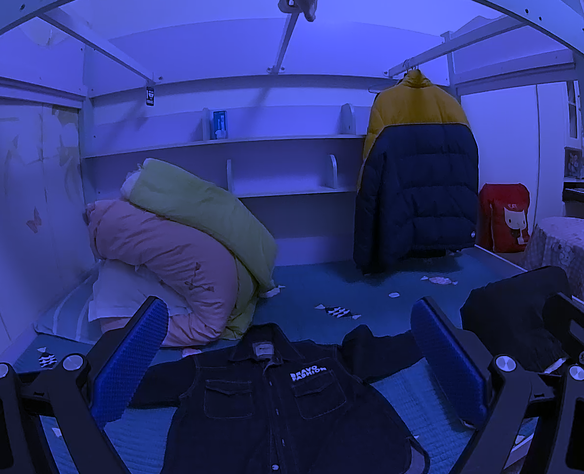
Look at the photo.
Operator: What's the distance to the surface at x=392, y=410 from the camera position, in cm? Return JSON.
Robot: {"answer_cm": 57.1}
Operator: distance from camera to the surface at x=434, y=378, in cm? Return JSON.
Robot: {"answer_cm": 65.4}
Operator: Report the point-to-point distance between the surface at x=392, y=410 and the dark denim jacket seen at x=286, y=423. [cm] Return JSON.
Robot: {"answer_cm": 23.5}
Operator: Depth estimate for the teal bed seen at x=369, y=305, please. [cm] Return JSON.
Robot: {"answer_cm": 105.7}
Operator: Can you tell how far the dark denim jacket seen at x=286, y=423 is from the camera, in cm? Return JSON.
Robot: {"answer_cm": 56.7}
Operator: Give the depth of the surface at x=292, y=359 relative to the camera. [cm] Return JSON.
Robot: {"answer_cm": 78.0}
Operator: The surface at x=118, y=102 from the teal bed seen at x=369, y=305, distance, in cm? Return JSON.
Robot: {"answer_cm": 141.4}
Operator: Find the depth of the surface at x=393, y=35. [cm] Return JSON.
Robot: {"answer_cm": 118.3}
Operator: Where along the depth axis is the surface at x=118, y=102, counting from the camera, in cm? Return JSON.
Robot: {"answer_cm": 115.7}
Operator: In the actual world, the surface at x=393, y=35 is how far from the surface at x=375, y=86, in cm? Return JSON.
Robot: {"answer_cm": 30.2}
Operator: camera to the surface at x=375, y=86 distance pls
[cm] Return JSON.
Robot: {"answer_cm": 128.5}
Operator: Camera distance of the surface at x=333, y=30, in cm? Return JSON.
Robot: {"answer_cm": 115.9}
